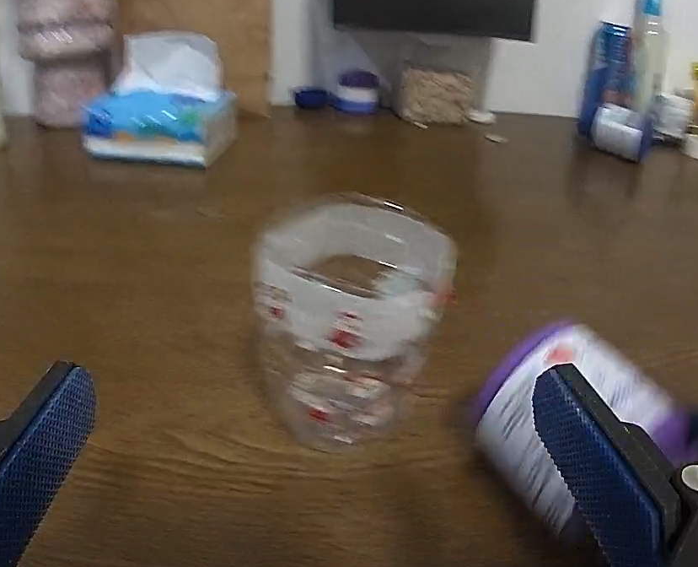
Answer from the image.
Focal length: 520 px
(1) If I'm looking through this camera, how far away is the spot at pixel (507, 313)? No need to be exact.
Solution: About 31 cm.
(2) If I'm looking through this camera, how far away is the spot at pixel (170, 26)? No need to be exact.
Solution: About 57 cm.
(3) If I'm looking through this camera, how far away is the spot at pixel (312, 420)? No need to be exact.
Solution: About 20 cm.
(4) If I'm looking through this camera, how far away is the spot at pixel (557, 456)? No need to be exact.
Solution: About 10 cm.
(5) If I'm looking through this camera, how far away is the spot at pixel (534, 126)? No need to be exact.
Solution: About 69 cm.
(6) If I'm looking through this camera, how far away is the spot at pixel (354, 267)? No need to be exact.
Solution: About 20 cm.
